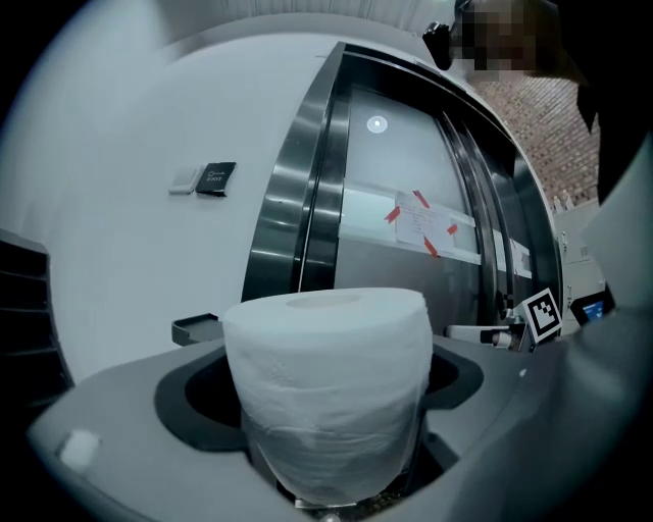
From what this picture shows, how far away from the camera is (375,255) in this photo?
50.8 centimetres

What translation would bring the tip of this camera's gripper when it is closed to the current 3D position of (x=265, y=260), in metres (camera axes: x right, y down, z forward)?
(-0.107, -0.049, 0.126)

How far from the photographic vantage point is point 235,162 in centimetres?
30.9

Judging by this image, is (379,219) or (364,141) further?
(364,141)

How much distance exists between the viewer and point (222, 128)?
33.2 cm

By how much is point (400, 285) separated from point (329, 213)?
34.7 cm

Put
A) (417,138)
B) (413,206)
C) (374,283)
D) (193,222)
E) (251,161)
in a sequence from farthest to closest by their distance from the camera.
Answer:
1. (417,138)
2. (413,206)
3. (374,283)
4. (251,161)
5. (193,222)

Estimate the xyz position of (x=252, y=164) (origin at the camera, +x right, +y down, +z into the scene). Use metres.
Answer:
(-0.183, -0.227, 0.320)

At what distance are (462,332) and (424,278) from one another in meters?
0.364

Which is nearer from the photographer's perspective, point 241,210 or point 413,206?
point 241,210

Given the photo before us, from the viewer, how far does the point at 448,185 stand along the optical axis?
633 mm

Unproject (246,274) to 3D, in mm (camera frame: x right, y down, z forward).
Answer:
(-129, 27, 228)

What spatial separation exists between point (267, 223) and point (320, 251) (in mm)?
239

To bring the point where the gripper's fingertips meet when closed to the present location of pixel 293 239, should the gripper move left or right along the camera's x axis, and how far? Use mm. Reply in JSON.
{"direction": "left", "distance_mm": 64}

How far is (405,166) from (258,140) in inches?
24.57

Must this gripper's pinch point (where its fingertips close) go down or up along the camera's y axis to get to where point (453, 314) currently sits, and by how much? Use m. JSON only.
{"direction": "down", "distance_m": 0.176}

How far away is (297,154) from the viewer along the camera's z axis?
0.937ft

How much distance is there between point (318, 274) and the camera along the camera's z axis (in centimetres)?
45.5

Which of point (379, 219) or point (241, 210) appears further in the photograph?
point (379, 219)

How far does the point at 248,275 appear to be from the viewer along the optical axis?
0.228 m

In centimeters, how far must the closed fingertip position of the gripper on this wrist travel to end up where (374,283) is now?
40.8

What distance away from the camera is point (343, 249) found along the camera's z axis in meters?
0.498

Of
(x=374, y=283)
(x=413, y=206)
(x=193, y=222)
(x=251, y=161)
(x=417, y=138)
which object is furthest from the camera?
(x=417, y=138)

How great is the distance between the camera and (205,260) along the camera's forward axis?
0.889 ft

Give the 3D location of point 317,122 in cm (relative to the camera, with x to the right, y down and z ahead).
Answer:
(-2.5, -34.2, 31.5)

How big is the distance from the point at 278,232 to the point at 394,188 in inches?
21.35

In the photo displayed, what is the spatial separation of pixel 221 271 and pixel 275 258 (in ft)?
0.443
